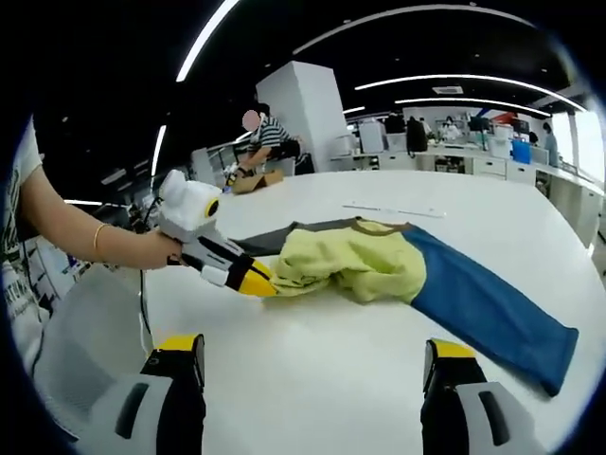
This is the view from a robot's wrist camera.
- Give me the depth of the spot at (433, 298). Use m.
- About 0.20 m
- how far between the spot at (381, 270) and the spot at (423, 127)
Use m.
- About 2.46 m
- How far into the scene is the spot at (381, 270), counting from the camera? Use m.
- About 0.25 m
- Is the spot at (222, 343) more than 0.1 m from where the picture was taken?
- Yes
